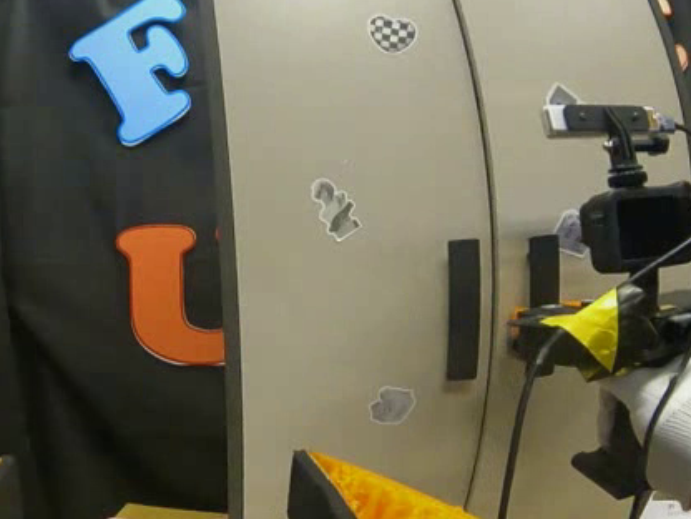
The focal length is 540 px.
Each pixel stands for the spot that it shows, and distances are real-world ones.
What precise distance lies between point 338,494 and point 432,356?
41.1 cm

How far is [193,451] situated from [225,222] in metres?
0.716

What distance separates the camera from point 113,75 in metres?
0.933

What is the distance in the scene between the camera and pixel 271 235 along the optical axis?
509 mm

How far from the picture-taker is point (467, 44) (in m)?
0.511

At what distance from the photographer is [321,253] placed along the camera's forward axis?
1.680ft

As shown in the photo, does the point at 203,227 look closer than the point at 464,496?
No

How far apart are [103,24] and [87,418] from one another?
960 mm

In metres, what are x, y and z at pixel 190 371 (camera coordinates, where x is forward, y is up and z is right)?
(0.983, -0.252, -0.292)

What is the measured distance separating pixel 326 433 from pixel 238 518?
0.524 feet

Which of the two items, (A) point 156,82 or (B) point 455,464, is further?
(A) point 156,82

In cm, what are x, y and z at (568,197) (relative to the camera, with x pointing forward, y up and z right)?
(52.3, 6.7, 24.0)

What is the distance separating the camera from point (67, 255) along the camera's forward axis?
953 mm

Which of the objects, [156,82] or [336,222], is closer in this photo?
[336,222]

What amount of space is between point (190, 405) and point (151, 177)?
20.40 inches

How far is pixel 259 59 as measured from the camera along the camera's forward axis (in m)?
0.495

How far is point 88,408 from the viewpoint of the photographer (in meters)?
0.977

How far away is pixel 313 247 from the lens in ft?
1.677

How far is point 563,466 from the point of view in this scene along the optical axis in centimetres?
57.9

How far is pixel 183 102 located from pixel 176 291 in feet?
1.374

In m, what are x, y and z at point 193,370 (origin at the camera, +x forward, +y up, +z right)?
(0.984, -0.248, -0.285)
